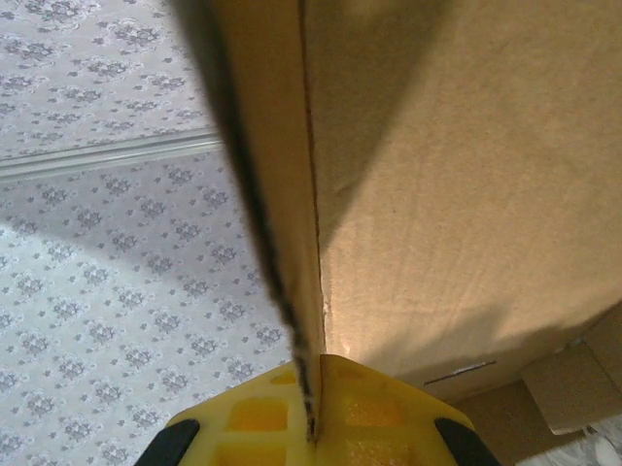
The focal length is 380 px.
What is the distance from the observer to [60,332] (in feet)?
2.435

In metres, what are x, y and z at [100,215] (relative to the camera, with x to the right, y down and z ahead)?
(-0.433, -0.038, 0.771)

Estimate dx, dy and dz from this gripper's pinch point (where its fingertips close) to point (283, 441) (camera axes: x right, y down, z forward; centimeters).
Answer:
(-0.6, -0.3, -3.5)

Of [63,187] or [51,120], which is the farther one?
[63,187]

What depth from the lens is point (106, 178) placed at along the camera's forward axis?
779 millimetres

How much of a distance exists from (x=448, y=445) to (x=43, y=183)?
3.045ft

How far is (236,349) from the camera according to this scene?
746 millimetres

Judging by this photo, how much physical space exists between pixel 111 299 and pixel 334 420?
80.5cm

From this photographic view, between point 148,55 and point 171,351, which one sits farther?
point 171,351

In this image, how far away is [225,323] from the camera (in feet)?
2.466

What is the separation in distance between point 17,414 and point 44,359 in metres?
0.109

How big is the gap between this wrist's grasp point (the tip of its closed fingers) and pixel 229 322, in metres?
0.694

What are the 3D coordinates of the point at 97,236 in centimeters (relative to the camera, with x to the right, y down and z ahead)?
(-43.6, 0.6, 76.6)

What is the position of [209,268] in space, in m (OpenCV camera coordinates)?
(-0.207, 0.070, 0.764)

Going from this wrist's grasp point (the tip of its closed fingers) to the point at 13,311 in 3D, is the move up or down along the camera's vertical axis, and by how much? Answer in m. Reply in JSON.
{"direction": "down", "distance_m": 0.119}

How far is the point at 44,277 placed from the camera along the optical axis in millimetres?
753

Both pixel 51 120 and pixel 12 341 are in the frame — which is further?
pixel 12 341

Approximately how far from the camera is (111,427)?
0.724 meters

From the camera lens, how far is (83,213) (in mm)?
770

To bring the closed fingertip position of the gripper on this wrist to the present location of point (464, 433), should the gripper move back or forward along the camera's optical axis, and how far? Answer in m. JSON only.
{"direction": "back", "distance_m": 0.035}

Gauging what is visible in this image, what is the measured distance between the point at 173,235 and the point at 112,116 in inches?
9.69

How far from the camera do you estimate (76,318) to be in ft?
2.448

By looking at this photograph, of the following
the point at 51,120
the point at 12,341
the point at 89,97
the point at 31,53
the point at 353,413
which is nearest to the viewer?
the point at 353,413

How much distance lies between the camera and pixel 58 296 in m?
0.750

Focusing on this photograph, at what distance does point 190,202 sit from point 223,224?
81mm

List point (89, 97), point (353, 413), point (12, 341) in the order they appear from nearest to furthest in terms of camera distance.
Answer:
point (353, 413)
point (89, 97)
point (12, 341)

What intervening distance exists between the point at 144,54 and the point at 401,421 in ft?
1.872
